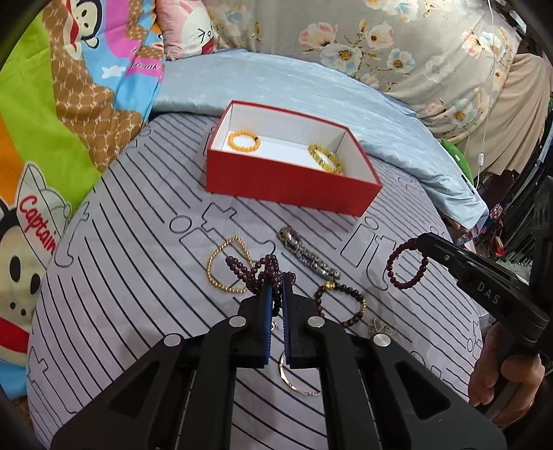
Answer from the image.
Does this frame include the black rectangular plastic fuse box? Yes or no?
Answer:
No
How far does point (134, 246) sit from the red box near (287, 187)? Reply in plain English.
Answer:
In the real scene, the red box near (287, 187) and point (134, 246) are separated by 19.2 cm, point to point.
